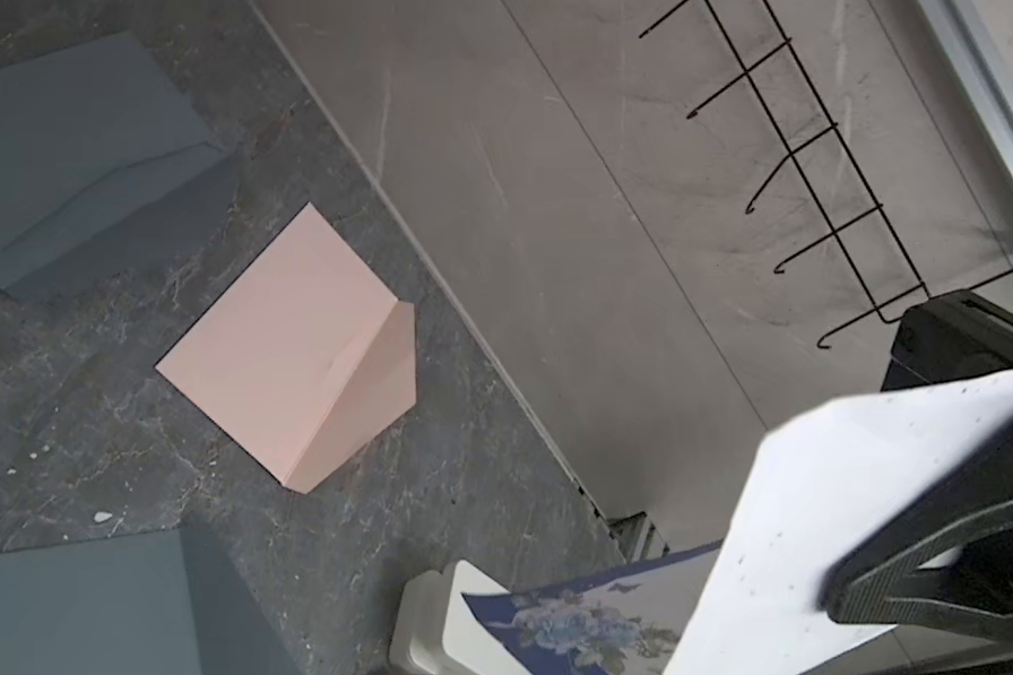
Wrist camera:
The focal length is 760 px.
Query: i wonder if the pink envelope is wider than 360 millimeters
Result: nope
